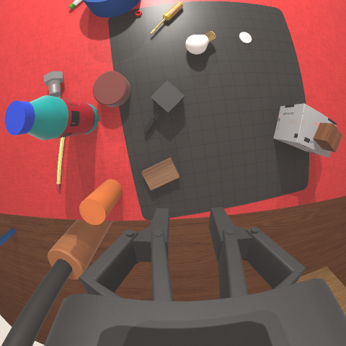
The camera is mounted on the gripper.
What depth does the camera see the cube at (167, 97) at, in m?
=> 0.215 metres
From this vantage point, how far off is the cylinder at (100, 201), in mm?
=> 199 millimetres
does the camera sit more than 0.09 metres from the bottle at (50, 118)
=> yes
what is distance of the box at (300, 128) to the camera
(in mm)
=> 192 millimetres
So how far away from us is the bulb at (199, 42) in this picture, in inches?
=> 7.7 inches
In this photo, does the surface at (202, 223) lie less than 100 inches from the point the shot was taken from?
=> yes
